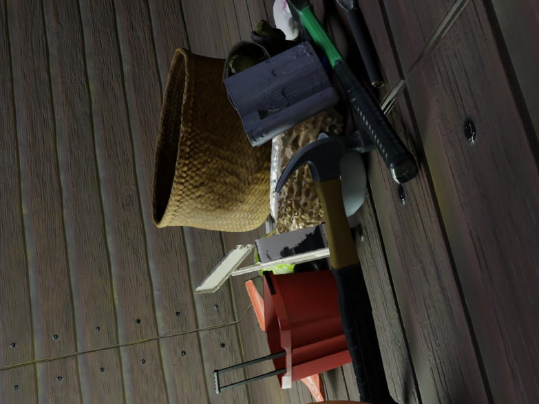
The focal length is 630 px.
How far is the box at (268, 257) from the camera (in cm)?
77.8
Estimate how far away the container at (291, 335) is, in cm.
88.2
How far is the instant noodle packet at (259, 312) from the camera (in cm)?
108.4
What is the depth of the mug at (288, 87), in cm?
69.2
